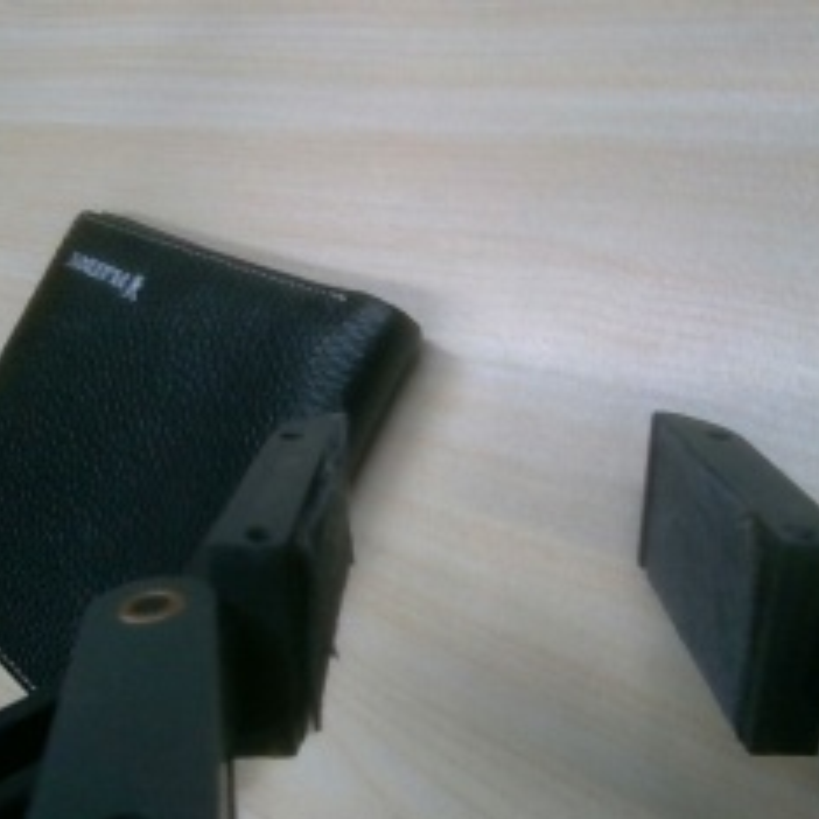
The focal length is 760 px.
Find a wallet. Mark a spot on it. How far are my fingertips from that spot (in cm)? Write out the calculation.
Where the fingertips would meet: pixel (489, 464), depth ≈ 11.2 cm
Wallet: pixel (180, 348), depth ≈ 16.2 cm
Forward = object depth - fingertip depth = 16.2 - 11.2 = 5.0 cm
Right of the fingertips ≈ -6.2 cm
Down from the fingertips ≈ -2.2 cm
Total distance = √(forward² + right² + down²) = √(5.0² + (-6.2)² + (-2.2)²) = 8.3 cm
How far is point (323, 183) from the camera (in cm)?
17.1
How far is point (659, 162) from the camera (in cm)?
13.4
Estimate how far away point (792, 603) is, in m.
0.068
